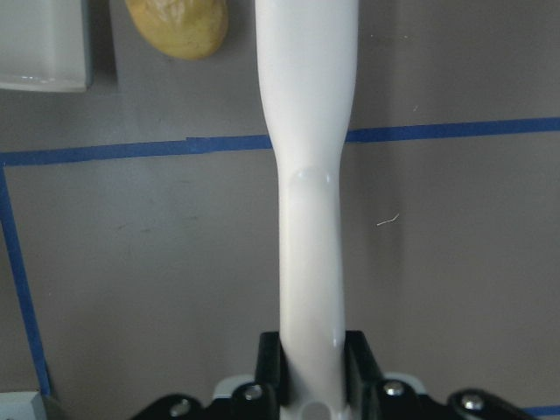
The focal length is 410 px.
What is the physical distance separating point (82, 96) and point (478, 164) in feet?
0.940

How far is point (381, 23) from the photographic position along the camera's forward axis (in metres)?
0.274

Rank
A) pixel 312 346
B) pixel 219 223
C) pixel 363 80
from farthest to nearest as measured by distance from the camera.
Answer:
pixel 219 223
pixel 363 80
pixel 312 346

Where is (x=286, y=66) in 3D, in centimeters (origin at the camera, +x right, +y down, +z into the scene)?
(0.2, -5.4, 15.1)

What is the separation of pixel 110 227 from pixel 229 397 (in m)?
0.224

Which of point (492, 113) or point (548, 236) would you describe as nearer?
point (492, 113)

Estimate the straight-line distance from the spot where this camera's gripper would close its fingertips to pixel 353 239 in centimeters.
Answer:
16.1

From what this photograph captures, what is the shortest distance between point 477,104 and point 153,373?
0.325 metres

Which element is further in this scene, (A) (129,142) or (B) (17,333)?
(B) (17,333)

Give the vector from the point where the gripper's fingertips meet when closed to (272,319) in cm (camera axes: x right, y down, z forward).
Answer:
(-1.9, 2.9, 16.5)

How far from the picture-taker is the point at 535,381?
352mm

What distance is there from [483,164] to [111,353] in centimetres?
32.4

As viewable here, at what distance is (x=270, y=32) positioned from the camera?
153 mm

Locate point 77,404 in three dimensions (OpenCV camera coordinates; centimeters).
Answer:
(-17.0, 16.1, 33.7)

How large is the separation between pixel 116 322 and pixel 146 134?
15.0 centimetres

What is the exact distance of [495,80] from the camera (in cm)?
28.7

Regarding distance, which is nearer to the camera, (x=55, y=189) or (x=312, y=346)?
(x=312, y=346)

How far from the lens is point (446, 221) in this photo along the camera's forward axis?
1.022 feet

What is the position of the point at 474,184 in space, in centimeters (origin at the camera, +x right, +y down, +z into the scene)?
(14.5, -2.1, 30.5)

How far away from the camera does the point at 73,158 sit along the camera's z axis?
0.287 metres

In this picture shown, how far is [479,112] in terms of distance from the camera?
29.2cm

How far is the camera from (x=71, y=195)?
0.964 feet

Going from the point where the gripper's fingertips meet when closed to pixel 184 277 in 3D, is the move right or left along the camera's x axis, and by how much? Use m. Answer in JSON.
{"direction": "left", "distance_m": 0.087}

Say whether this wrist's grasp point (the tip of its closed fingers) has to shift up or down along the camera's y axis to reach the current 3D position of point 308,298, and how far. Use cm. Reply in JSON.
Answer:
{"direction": "up", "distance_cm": 2.7}

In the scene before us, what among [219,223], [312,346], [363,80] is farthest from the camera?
[219,223]

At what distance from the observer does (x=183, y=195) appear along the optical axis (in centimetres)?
29.7

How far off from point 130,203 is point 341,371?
211 millimetres
